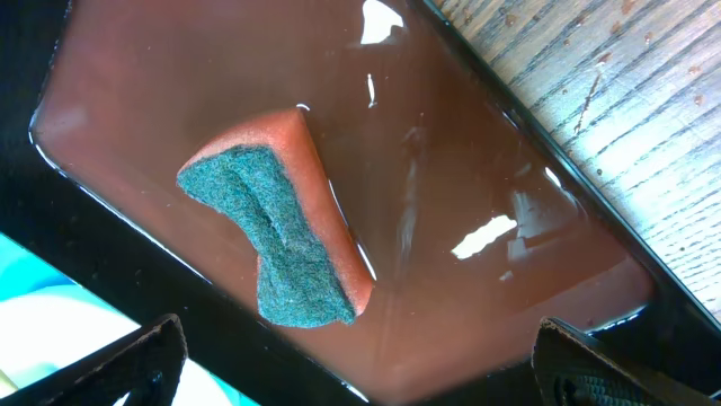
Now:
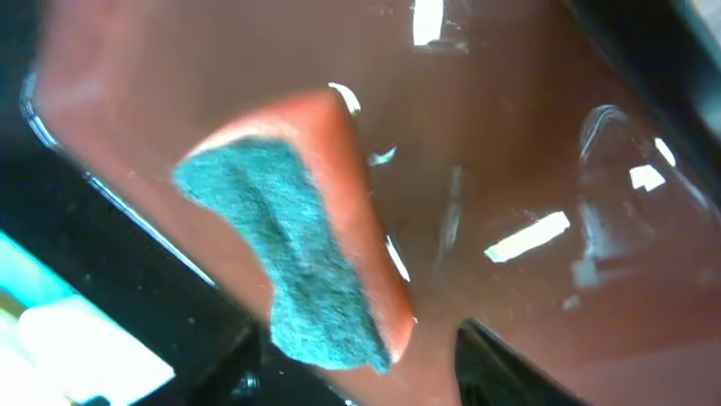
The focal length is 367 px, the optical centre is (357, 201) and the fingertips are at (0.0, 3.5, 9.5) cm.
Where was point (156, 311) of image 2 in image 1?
[154, 302]
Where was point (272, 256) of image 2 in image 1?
[258, 235]
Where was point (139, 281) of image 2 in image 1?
[137, 278]
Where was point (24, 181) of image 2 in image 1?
[31, 198]
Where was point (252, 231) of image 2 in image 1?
[243, 216]
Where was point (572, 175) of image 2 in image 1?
[498, 173]
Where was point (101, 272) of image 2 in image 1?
[105, 271]
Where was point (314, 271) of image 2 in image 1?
[292, 246]
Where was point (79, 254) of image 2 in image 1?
[84, 257]
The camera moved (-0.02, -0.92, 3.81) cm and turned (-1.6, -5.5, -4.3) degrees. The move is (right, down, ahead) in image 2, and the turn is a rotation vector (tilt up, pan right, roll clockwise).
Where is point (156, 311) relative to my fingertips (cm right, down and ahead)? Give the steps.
Match in image 1: (154, 302)
Lens distortion: small
With the camera's turn undone = (154, 302) rotated by (1.6, 5.5, 4.3) degrees = (193, 273)
Disparity in y = 273 − 311 = -38 px
Pixels from centre = 273 − 201 = 72 px
Depth = (focal length × move down − pixels from centre × move ahead) / disparity = (367 × (-0.92) − 72 × 3.81) / (-38) = (-337.64 − 274.32) / (-38) = -611.96 / (-38) = 16.1 cm
Right of the camera = (x − centre x) × depth / focal length = (156 − 357) × 16.1 / 367 = -8.8 cm
Down from the camera = (y − centre y) × depth / focal length = (311 − 201) × 16.1 / 367 = 4.8 cm
From the fingertips = (right, down, depth) − fingertips = (-8.8, 4.8, 16.1) − (0.0, 3.5, 9.5) = (-8.8, 1.3, 6.6) cm
Would closing now pinch that exact spot? no
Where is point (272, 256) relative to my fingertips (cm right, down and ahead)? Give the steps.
Match in image 1: (258, 235)
Lens distortion: small
With the camera's turn undone = (258, 235) rotated by (1.6, 5.5, 4.3) degrees = (293, 218)
Disparity in y = 218 − 256 = -38 px
Pixels from centre = 218 − 201 = 17 px
Depth = (focal length × move down − pixels from centre × move ahead) / disparity = (367 × (-0.92) − 17 × 3.81) / (-38) = (-337.64 − 64.77) / (-38) = -402.41 / (-38) = 10.6 cm
Right of the camera = (x − centre x) × depth / focal length = (272 − 357) × 10.6 / 367 = -2.5 cm
Down from the camera = (y − centre y) × depth / focal length = (256 − 201) × 10.6 / 367 = 1.6 cm
From the fingertips = (right, down, depth) − fingertips = (-2.5, 1.6, 10.6) − (0.0, 3.5, 9.5) = (-2.5, -1.9, 1.1) cm
Would closing now pinch that exact spot? no
